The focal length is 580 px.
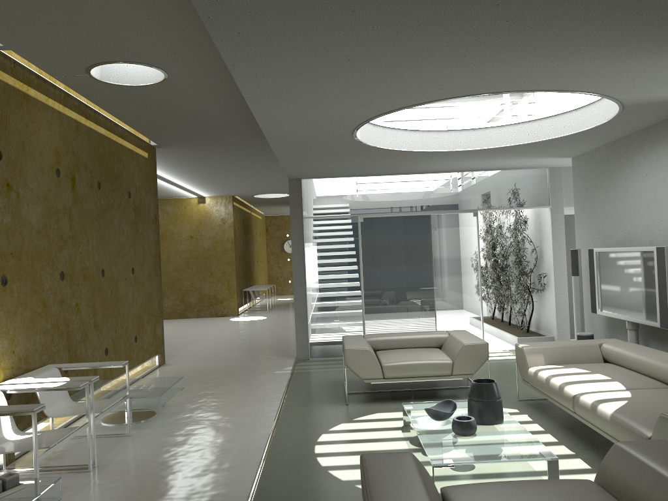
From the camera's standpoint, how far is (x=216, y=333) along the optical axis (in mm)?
12205

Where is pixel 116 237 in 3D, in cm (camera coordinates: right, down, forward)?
(-266, -16, 706)

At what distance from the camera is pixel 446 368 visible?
5.86 m

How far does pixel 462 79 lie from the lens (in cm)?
401

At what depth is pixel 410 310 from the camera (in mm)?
8598

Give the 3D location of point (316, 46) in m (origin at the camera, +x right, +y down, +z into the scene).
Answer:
(-0.10, -1.14, 3.25)

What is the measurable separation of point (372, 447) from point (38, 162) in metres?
3.85

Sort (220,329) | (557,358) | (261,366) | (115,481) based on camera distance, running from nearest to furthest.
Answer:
(115,481), (557,358), (261,366), (220,329)

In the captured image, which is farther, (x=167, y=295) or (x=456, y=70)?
(x=167, y=295)

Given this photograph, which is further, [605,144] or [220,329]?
[220,329]

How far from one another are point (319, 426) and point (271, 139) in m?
2.77

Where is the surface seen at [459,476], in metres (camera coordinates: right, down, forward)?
(0.85, 1.52, 3.89)

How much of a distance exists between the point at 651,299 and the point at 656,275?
261mm

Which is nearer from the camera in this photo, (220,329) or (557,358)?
(557,358)

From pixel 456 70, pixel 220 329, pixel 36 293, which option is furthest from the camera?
pixel 220 329

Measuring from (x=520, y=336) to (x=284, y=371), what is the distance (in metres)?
3.87

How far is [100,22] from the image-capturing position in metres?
4.21

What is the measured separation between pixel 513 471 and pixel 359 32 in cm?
300

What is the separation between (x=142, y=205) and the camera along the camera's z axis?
811 centimetres

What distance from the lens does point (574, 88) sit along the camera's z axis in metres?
4.37

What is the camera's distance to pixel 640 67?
392 centimetres

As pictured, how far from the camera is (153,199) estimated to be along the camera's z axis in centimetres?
864

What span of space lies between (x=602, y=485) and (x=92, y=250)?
17.9 ft
